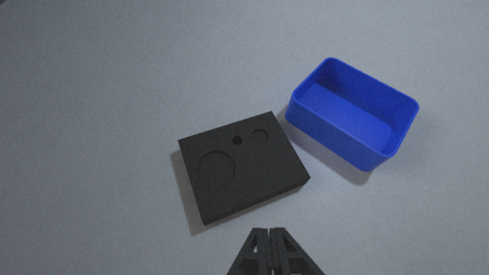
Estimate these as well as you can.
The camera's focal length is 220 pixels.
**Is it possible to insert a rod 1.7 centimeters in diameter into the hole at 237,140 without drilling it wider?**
no

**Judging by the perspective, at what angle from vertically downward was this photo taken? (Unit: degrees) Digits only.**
31

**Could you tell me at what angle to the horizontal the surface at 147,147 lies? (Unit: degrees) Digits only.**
0

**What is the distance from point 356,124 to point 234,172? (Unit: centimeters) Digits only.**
16.1

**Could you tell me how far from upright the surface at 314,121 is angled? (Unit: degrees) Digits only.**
0

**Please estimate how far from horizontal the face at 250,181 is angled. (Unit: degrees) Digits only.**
0

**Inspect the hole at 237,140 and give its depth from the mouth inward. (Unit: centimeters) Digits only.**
1.4

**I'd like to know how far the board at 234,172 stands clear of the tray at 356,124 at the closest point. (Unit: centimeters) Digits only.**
2.0

